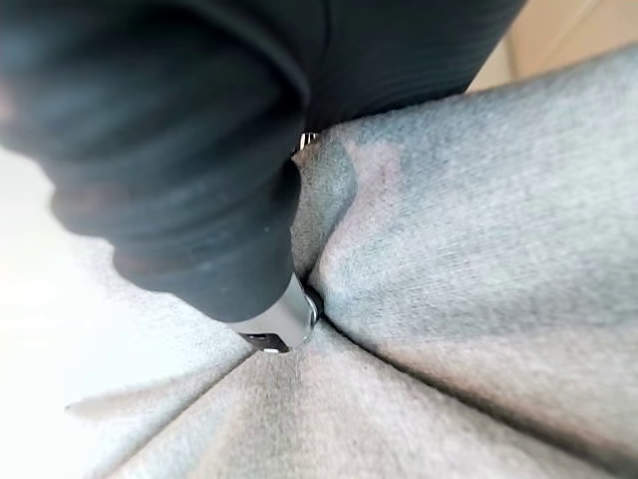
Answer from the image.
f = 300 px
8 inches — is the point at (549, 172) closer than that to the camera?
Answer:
Yes
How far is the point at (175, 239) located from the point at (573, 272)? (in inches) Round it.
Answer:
Close to 5 inches.
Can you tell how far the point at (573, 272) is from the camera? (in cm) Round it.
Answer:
I'd estimate 10 centimeters.
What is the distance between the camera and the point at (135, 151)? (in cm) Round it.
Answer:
8 centimeters from the camera.
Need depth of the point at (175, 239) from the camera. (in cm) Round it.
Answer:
The camera is 11 centimeters from the point at (175, 239).
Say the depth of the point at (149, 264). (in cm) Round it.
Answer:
Its depth is about 12 centimeters.
